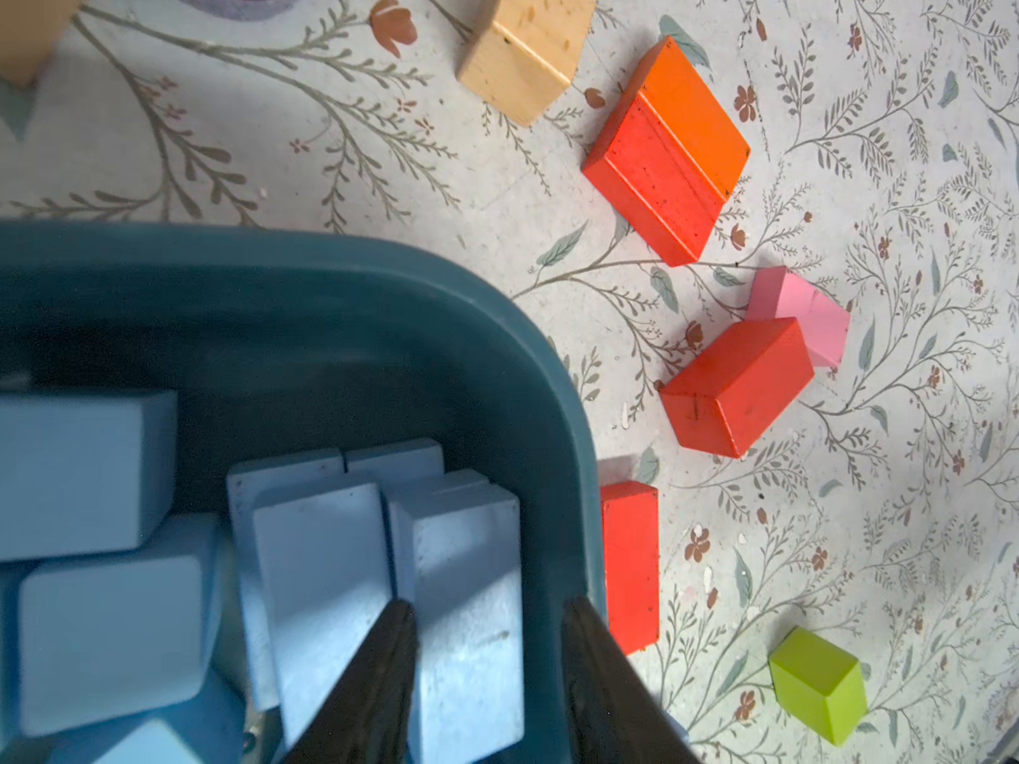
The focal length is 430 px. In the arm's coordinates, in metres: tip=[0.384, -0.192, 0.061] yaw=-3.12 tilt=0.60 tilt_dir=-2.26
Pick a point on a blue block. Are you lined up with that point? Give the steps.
Blue block: at (465, 596)
Spot straight below the gripper: (489, 606)
Gap right in the image ≈ -0.006 m
Gap up in the image ≈ 0.003 m
Image right, in the arm's axes = (cos(yaw), sin(yaw)) = (cos(-3.12), sin(-3.12)) = (-1.000, -0.022)
Image up, in the arm's axes = (-sin(yaw), cos(yaw)) = (0.022, -1.000)
Move = gap right · image right + gap up · image up = -0.006 · (-1.000, -0.022) + 0.003 · (0.022, -1.000) = (0.006, -0.003) m
Target = tip + move = (0.384, -0.192) + (0.006, -0.003) = (0.390, -0.195) m
Length of the move = √(0.006² + (-0.003)²) = 0.007 m
Lined up (within 0.02 m)? 0.007 < 0.02, so yes
